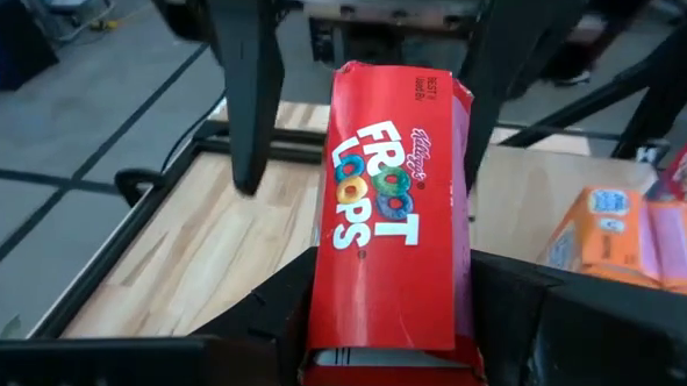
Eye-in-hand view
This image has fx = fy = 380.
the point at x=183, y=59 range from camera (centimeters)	300.4
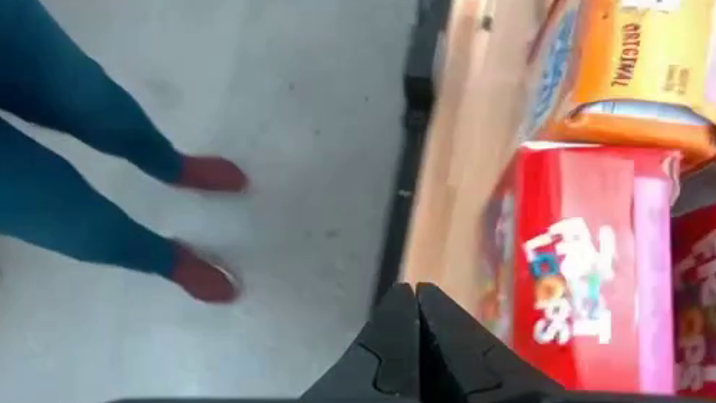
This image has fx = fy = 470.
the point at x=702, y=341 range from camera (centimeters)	11.7
